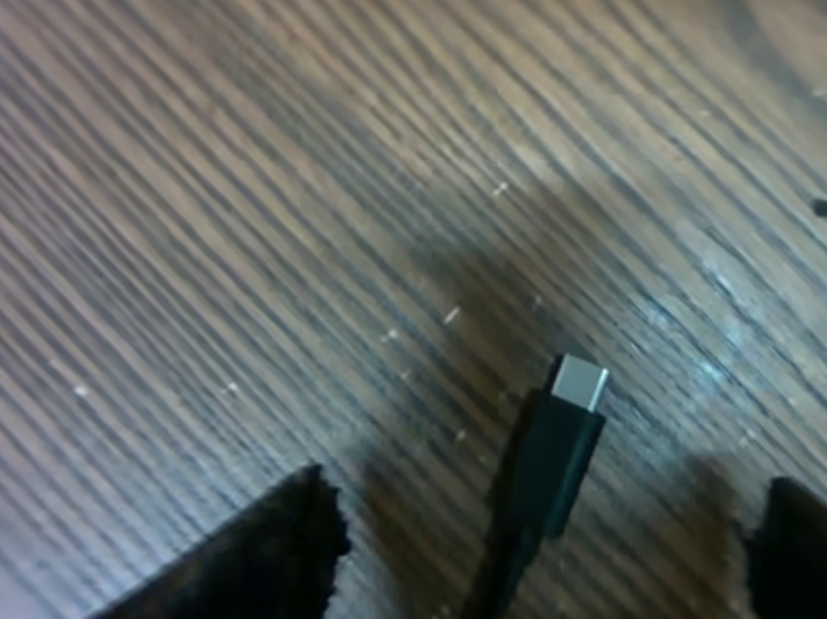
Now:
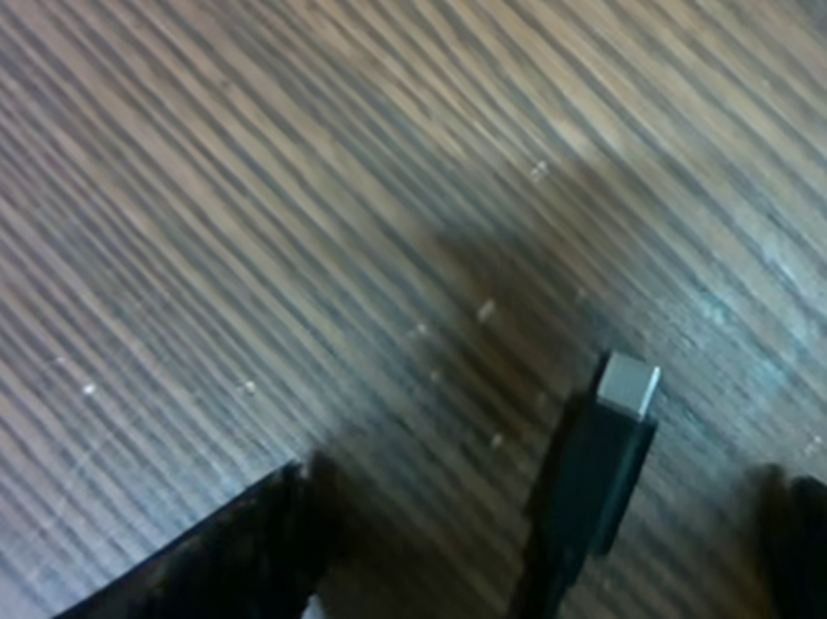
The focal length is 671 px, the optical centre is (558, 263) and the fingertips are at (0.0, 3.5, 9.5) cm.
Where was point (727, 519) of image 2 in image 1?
[668, 505]
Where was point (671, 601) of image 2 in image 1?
[620, 580]
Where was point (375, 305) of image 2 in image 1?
[350, 312]
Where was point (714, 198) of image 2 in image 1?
[659, 215]
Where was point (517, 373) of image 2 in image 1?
[480, 374]
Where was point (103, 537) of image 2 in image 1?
[94, 529]
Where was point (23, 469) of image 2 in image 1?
[18, 467]
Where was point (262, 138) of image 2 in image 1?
[246, 159]
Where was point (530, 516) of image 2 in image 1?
[491, 504]
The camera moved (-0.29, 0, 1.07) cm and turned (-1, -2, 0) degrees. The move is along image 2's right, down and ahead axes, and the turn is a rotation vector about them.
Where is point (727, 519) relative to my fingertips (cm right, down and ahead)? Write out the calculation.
Same point in image 1: (668, 505)
Lens distortion: small
With the camera's turn undone = (668, 505) rotated by (1, 2, 0) degrees = (691, 493)
Disparity in x = 691 − 727 = -36 px
Pixels from centre = 691 − 558 = 133 px
Depth = (focal length × move right − pixels from centre × move ahead) / disparity = (671 × (-0.29) − 133 × 1.07) / (-36) = (-194.59 − 142.31) / (-36) = -336.9 / (-36) = 9.4 cm
Right of the camera = (x − centre x) × depth / focal length = (727 − 558) × 9.4 / 671 = 2.4 cm
Down from the camera = (y − centre y) × depth / focal length = (519 − 263) × 9.4 / 671 = 3.6 cm
Offset = (right, down, depth) − fingertips = (2.4, 3.6, 9.4) − (0.0, 3.5, 9.5) = (2.4, 0.1, -0.1) cm
Between the fingers? maybe
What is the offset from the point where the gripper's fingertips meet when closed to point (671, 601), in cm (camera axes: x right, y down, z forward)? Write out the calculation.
Same point in image 1: (620, 580)
Lens distortion: small
With the camera's turn undone = (620, 580) rotated by (1, 2, 0) degrees = (643, 567)
Disparity in y = 567 − 601 = -34 px
Pixels from centre = 567 − 263 = 304 px
Depth = (focal length × move down − pixels from centre × move ahead) / disparity = (671 × 0 − 304 × 1.07) / (-34) = (0 − 325.28) / (-34) = -325.28 / (-34) = 9.6 cm
Right of the camera = (x − centre x) × depth / focal length = (671 − 558) × 9.6 / 671 = 1.6 cm
Down from the camera = (y − centre y) × depth / focal length = (601 − 263) × 9.6 / 671 = 4.8 cm
Offset = (right, down, depth) − fingertips = (1.6, 4.8, 9.6) − (0.0, 3.5, 9.5) = (1.6, 1.3, 0.1) cm
Between the fingers? maybe
